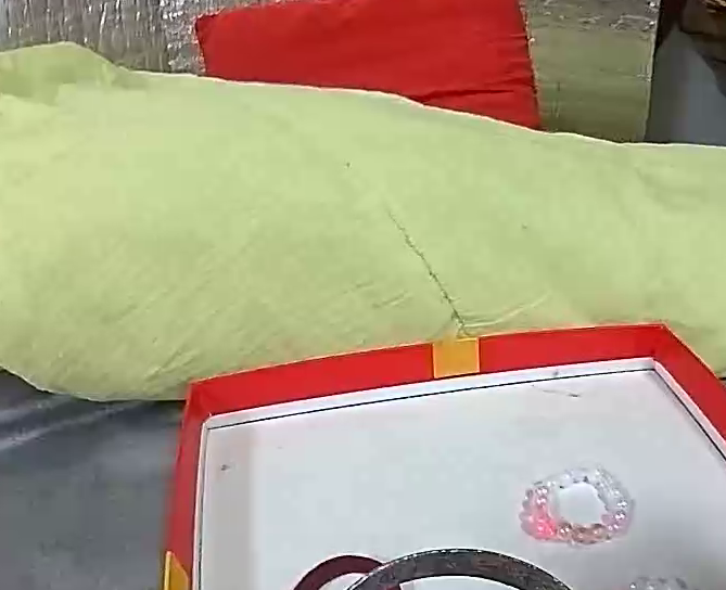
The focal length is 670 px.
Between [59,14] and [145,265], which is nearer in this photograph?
[145,265]

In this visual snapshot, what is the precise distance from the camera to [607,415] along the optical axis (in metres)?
0.33

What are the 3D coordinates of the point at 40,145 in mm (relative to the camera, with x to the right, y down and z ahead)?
(-184, -97, 350)

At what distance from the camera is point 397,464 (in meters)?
0.30

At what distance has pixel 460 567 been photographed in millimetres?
130

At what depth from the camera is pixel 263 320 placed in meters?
0.34

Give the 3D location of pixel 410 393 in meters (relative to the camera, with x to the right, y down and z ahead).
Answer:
(0.025, 0.052, 0.352)

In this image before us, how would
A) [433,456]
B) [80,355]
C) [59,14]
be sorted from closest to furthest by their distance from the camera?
[433,456], [80,355], [59,14]

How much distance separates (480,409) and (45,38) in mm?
826

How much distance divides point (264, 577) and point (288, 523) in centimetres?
3.1

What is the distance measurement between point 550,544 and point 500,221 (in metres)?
0.17

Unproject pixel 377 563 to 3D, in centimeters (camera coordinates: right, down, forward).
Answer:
(0.4, 10.5, 24.8)

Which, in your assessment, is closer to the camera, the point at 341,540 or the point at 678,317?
the point at 341,540

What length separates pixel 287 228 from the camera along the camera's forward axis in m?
0.33

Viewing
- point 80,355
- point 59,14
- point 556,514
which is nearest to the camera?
point 556,514

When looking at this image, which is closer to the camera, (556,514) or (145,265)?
(556,514)

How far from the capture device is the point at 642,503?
0.27 meters

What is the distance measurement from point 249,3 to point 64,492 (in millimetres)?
721

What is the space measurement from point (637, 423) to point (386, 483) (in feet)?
0.44

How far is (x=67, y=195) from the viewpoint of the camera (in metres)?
0.33

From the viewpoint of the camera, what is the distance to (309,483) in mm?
301

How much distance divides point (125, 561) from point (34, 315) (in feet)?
0.45

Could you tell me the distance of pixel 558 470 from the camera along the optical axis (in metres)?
0.29
